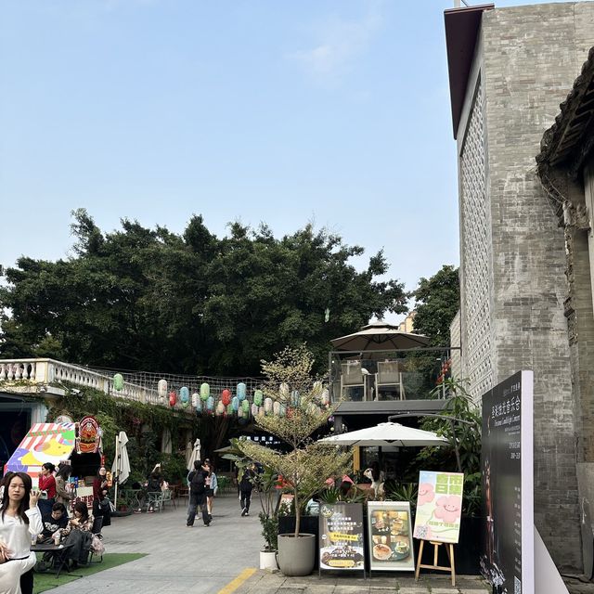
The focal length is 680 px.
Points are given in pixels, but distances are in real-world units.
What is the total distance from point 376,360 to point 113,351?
24621 mm

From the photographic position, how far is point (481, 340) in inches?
501

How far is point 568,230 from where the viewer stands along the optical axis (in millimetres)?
10219

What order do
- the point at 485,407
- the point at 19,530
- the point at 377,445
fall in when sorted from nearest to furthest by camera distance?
the point at 19,530, the point at 485,407, the point at 377,445

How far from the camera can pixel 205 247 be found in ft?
116

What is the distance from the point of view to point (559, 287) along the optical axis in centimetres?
1067

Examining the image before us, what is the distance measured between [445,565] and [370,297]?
92.9 feet

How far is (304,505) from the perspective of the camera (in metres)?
9.61

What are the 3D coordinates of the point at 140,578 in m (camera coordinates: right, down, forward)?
(-2.16, 3.88, 9.34)

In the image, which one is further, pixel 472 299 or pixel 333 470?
pixel 472 299

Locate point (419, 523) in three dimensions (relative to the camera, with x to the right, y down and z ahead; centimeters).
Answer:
(155, 287, 858)

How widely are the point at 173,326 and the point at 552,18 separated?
2667cm

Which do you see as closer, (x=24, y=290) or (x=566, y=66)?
(x=566, y=66)

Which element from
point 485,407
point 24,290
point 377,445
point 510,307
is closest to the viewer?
point 485,407

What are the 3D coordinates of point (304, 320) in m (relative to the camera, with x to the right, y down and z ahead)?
(0.41, 1.22, 34.88)

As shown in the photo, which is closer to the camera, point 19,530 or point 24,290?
point 19,530

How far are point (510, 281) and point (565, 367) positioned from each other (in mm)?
1570

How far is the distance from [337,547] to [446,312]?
2478cm

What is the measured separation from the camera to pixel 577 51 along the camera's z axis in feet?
36.9

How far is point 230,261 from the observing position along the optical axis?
34.3 metres

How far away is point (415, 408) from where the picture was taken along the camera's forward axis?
53.1ft

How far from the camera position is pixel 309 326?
3434cm

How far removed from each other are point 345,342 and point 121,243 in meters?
21.2
